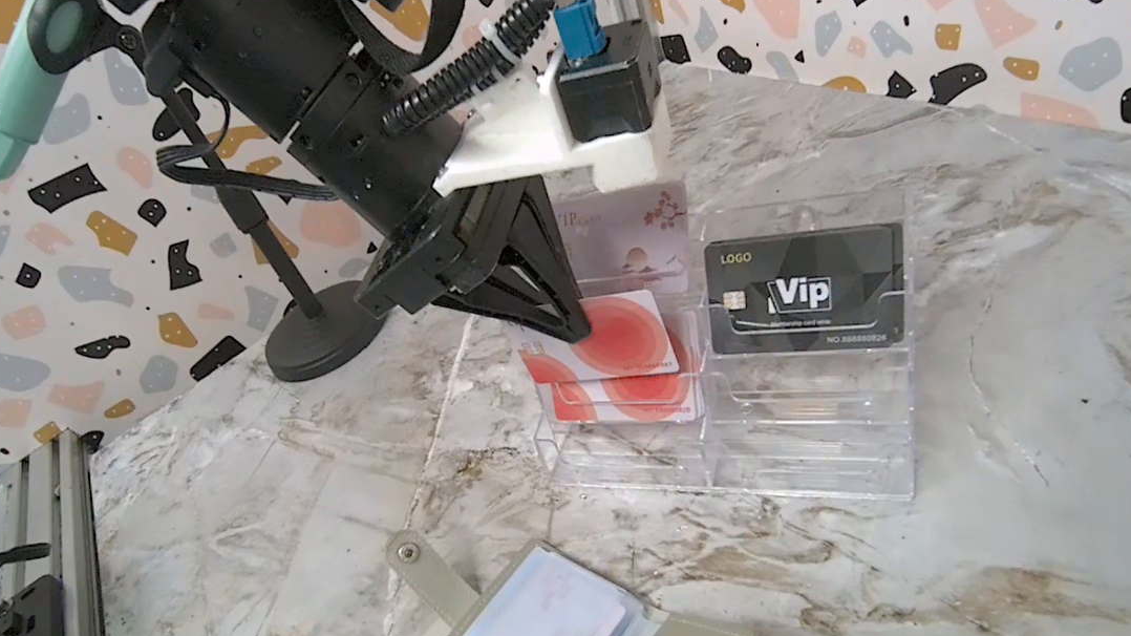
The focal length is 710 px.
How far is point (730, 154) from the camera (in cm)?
62.0
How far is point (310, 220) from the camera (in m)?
0.73
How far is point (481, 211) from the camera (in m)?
0.29
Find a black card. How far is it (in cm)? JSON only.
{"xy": [802, 293], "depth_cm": 32.1}
